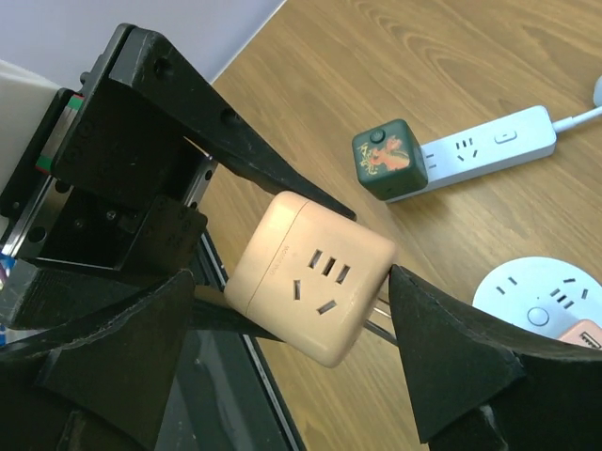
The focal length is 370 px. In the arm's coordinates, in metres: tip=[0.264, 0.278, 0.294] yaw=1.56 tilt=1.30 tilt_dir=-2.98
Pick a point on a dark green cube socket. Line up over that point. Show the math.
Dark green cube socket: at (388, 152)
Spot straight below the gripper: (295, 278)
Error right in the image ≈ -0.005 m, after correcting for the viewing angle (in raw pixels, the point is right of the landing spot)
Error up in the image ≈ 0.157 m
Image right, in the arm's axes = (cos(yaw), sin(yaw)) = (cos(1.56), sin(1.56)) = (0.011, 1.000)
Image up, in the arm's axes = (-sin(yaw), cos(yaw)) = (-1.000, 0.011)
Move = error right * image right + error up * image up = -0.005 * (0.011, 1.000) + 0.157 * (-1.000, 0.011) = (-0.157, -0.003) m
New position = tip + move = (0.264, 0.278) + (-0.157, -0.003) = (0.107, 0.275) m
Distance to move = sqrt((-0.157)^2 + (-0.003)^2) = 0.157 m
Lined up to begin with (within 0.02 m)? 0.157 >= 0.02, so no
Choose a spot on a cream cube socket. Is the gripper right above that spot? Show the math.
Cream cube socket: at (312, 270)
Spot straight below the gripper: (295, 278)
Error right in the image ≈ 0.007 m
Error up in the image ≈ 0.003 m
Image right, in the arm's axes = (cos(yaw), sin(yaw)) = (cos(1.56), sin(1.56)) = (0.011, 1.000)
Image up, in the arm's axes = (-sin(yaw), cos(yaw)) = (-1.000, 0.011)
Move = error right * image right + error up * image up = 0.007 * (0.011, 1.000) + 0.003 * (-1.000, 0.011) = (-0.003, 0.007) m
New position = tip + move = (0.264, 0.278) + (-0.003, 0.007) = (0.261, 0.285) m
Distance to move = sqrt((-0.003)^2 + 0.007^2) = 0.008 m
Lined up (within 0.02 m)? 0.008 < 0.02, so yes
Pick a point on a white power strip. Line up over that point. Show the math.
White power strip: at (519, 138)
Spot straight below the gripper: (295, 278)
Error right in the image ≈ 0.104 m
Error up in the image ≈ 0.167 m
Image right, in the arm's axes = (cos(yaw), sin(yaw)) = (cos(1.56), sin(1.56)) = (0.011, 1.000)
Image up, in the arm's axes = (-sin(yaw), cos(yaw)) = (-1.000, 0.011)
Move = error right * image right + error up * image up = 0.104 * (0.011, 1.000) + 0.167 * (-1.000, 0.011) = (-0.166, 0.106) m
New position = tip + move = (0.264, 0.278) + (-0.166, 0.106) = (0.098, 0.384) m
Distance to move = sqrt((-0.166)^2 + 0.106^2) = 0.197 m
Lined up to begin with (within 0.02 m)? 0.197 >= 0.02, so no
